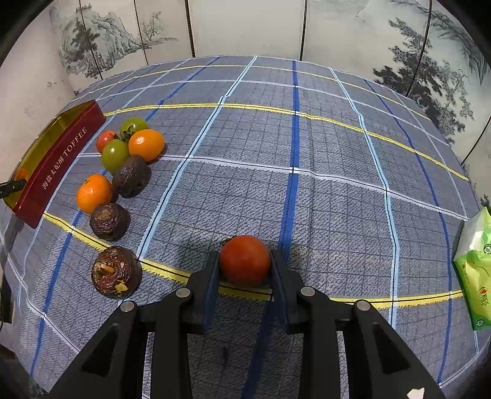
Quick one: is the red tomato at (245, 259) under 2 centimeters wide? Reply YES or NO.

NO

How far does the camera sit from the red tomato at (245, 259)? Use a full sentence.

The depth of the red tomato at (245, 259) is 10.3 centimeters.

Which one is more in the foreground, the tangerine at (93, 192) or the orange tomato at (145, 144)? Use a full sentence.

Of the tangerine at (93, 192) and the orange tomato at (145, 144), the shallower in depth is the tangerine.

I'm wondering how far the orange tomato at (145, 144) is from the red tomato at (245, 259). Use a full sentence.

Between the red tomato at (245, 259) and the orange tomato at (145, 144), the distance is 14.4 centimeters.

